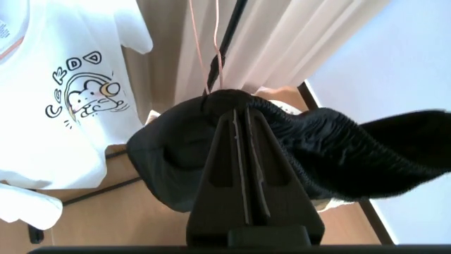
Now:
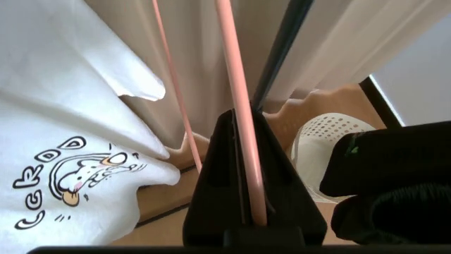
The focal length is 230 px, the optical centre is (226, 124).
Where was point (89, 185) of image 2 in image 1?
[81, 115]
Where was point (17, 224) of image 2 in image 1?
[46, 109]
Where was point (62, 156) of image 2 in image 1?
[81, 68]
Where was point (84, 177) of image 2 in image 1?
[81, 102]
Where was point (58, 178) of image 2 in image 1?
[69, 90]
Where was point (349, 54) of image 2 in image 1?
[288, 56]
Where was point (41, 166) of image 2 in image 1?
[65, 71]
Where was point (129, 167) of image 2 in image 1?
[117, 103]
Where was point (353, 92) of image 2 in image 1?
[292, 93]
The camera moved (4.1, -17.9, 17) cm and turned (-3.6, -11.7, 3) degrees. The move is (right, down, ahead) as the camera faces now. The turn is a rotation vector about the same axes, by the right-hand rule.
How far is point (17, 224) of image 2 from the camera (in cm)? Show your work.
In image 1: (46, 109)
Lens distortion: too large to triangulate
Estimated depth ≈ 30.9 cm
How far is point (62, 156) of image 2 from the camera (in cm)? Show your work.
In image 1: (81, 68)
Lens distortion: small
Without the rotation = (81, 68) rotated by (3.6, 11.7, -3) degrees = (135, 65)
Shift in y = 65 - 156 = -91 px
Pixels from centre = 65 - 124 = -59 px
Depth = (focal length * move down - pixels from centre * move ahead) / shift = (230 * (-17.9) - (-59) * 17) / (-91) = (-4117 - (-1003)) / (-91) = -3114 / (-91) = 34.2 cm
